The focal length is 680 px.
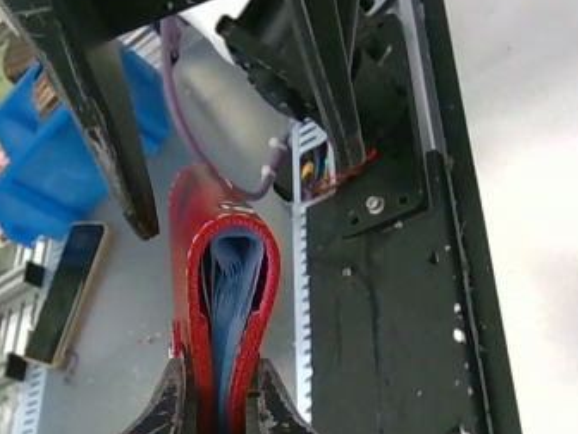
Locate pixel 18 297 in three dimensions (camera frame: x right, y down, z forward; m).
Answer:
(-0.330, 0.097, 0.796)

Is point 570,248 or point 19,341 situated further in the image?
point 19,341

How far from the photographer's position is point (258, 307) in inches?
4.55

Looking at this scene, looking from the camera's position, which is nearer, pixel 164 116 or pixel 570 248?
pixel 570 248

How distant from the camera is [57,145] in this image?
70.6cm

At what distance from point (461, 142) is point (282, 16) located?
15.3 cm

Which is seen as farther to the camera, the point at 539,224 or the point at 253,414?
the point at 539,224

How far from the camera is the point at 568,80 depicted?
1.485 feet

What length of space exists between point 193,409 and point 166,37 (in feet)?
2.46

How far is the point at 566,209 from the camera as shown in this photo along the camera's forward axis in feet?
1.35

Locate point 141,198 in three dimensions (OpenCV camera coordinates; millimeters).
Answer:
(-35, -4, 159)

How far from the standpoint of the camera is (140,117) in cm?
70.7

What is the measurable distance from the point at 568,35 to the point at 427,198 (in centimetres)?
14.0

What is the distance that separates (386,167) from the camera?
0.51 metres

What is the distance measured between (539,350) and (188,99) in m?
0.50

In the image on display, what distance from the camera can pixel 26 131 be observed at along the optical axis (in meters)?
0.80

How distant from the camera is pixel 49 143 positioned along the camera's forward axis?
0.70m

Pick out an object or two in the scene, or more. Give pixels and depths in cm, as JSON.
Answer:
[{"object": "small red folding card holder", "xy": [233, 255], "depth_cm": 12.0}]
